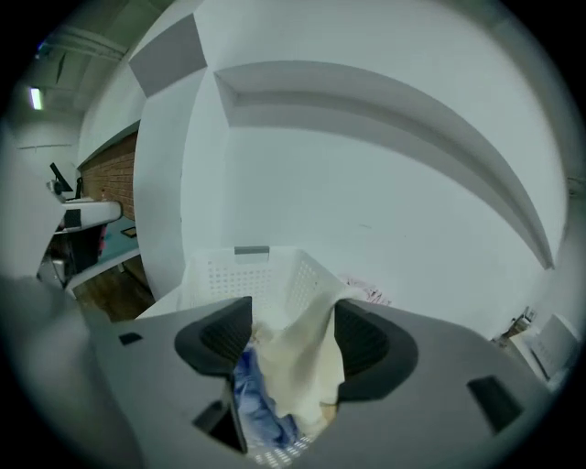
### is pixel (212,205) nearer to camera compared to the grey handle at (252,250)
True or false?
false

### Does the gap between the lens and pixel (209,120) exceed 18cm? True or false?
true

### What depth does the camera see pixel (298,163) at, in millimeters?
It's 450mm away.

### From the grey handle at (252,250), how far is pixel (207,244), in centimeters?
33.1cm

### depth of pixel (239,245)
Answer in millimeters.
Close to 579mm.

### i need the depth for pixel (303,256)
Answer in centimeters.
33.8cm.

